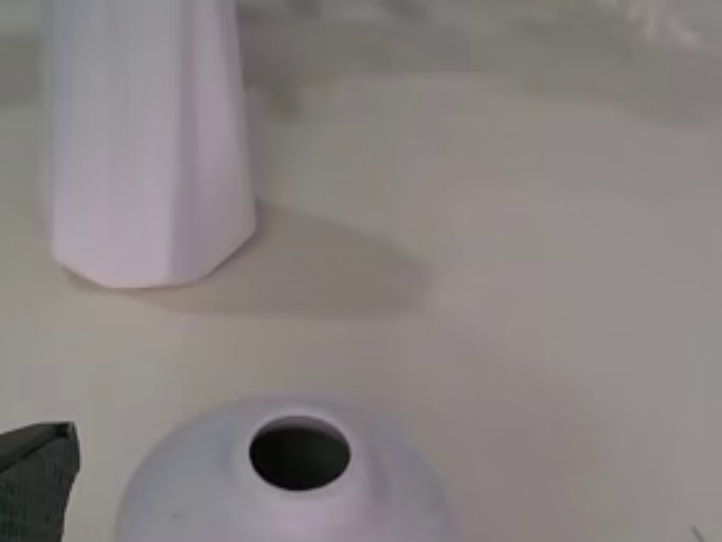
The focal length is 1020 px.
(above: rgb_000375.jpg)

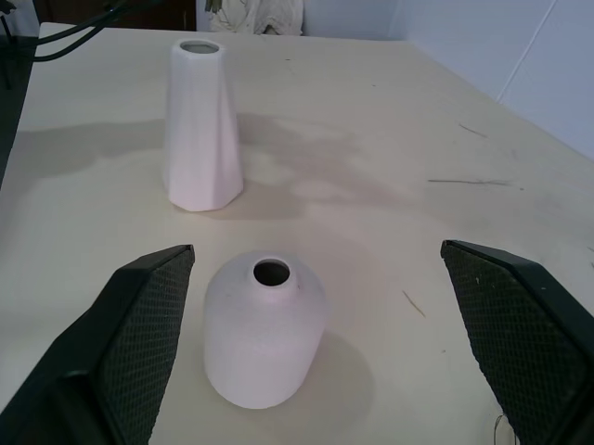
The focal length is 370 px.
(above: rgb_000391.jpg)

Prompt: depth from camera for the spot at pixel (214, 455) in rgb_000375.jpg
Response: 7.2in, roughly.

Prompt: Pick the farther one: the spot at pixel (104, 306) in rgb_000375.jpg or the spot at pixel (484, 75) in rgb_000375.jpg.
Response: The farther one is the spot at pixel (484, 75) in rgb_000375.jpg.

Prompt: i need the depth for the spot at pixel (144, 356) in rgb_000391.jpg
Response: About 2.7in.

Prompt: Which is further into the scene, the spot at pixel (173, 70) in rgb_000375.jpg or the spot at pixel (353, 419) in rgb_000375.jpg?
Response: the spot at pixel (173, 70) in rgb_000375.jpg

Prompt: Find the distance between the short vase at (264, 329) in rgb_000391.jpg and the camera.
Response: Estimated at 7.1in.

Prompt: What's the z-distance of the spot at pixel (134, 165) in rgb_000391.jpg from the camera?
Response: 14.8in, roughly.

